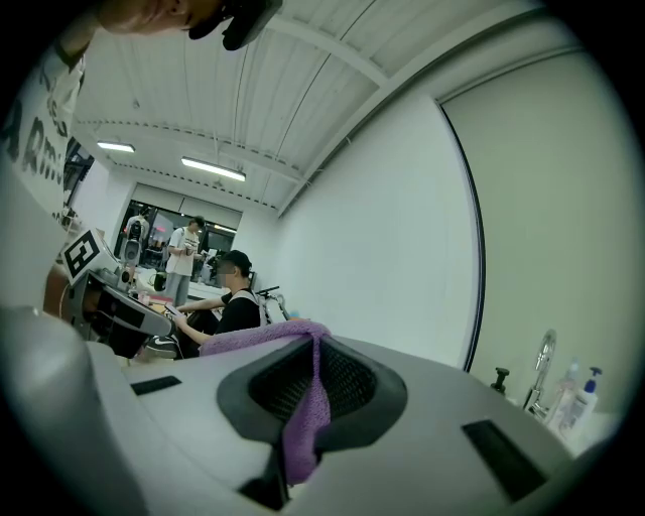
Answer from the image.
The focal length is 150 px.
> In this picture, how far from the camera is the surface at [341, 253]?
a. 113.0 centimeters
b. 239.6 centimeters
a
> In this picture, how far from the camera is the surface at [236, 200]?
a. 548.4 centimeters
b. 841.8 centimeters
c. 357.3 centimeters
c
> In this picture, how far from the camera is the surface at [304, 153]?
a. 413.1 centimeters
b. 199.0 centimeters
b
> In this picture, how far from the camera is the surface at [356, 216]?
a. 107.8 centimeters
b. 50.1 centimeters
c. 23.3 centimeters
a
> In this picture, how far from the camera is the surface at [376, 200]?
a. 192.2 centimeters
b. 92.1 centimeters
b
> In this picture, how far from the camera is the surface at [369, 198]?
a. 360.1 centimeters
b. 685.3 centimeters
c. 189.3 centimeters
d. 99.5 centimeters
d
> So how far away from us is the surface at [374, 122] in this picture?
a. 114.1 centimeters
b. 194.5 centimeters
a
